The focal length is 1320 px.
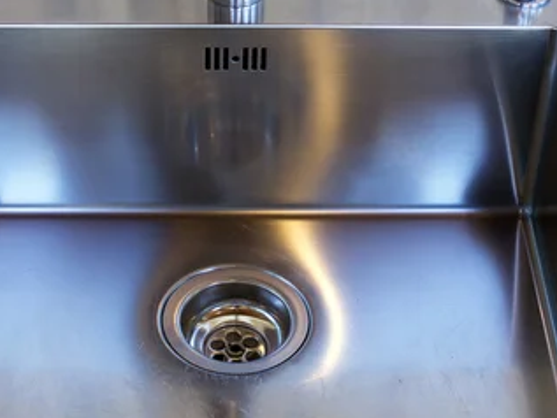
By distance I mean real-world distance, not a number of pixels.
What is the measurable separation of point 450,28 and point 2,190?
1.36 ft

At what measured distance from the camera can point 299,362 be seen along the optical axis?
1.08 m

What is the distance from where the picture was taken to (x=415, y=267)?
1144 mm

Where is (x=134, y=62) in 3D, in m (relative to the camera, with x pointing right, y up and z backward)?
(-0.12, 0.12, -1.11)

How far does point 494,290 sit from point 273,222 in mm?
207

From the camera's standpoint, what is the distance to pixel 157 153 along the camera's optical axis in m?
1.16

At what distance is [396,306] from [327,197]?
0.42 feet

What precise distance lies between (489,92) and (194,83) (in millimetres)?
252

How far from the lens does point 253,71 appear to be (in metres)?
1.12

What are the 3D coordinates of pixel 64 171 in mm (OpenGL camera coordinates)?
(-190, 33, -1165)

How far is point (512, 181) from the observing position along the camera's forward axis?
3.86 ft

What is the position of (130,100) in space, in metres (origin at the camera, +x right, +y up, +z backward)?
(-0.13, 0.09, -1.13)

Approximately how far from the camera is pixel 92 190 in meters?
1.17

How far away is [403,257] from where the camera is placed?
1152 millimetres

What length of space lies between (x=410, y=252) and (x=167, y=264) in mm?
212

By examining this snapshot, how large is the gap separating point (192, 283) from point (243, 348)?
0.23 feet

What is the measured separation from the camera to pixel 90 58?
111 cm

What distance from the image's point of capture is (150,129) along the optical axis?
115cm
